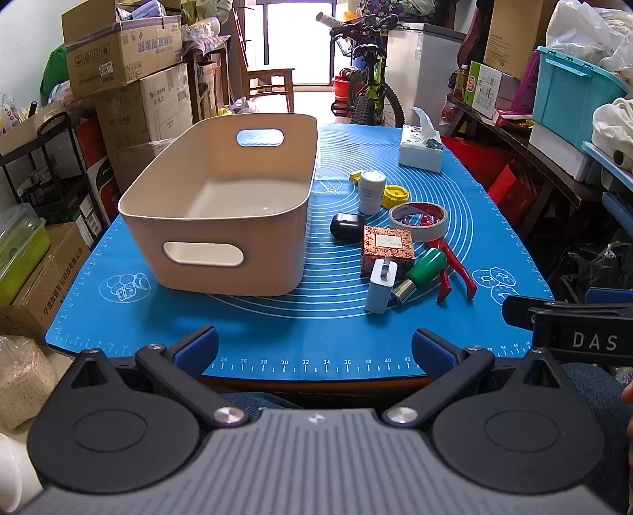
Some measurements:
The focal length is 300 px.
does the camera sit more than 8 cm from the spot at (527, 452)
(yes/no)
No
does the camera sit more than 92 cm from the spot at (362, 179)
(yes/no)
No
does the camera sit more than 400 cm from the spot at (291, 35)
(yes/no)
No
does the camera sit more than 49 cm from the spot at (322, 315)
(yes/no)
No
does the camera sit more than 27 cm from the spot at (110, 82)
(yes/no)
Yes
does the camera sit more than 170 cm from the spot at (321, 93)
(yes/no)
Yes
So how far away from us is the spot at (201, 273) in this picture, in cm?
Roughly 27.4 cm
